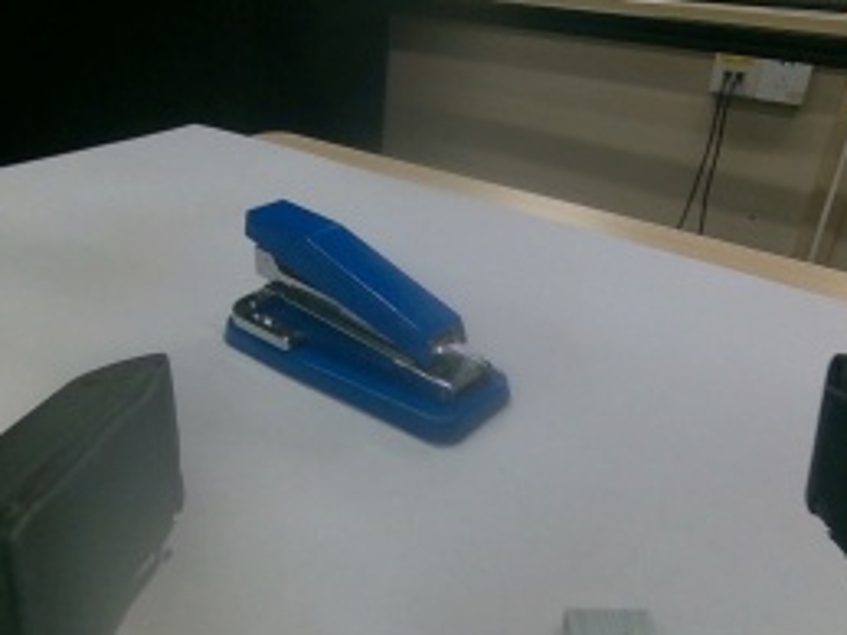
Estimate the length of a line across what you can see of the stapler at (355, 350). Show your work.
Real size ≈ 5.8 cm
Opposite edges: (334, 395), (396, 269)
Size in the image = √((396 − 334)² + (395 − 269)²) = 140 px
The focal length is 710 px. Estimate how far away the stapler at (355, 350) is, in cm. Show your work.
Depth = focal length × real size ÷ size in the image = 710 × 5.8 ÷ 140 = 29.4 cm
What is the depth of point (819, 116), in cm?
132.6
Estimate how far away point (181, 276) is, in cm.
39.1
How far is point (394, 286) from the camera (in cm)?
28.9
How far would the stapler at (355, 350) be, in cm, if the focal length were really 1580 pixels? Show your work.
Depth = focal length × real size ÷ size in the image = 1580 × 5.8 ÷ 140 = 65.5 cm
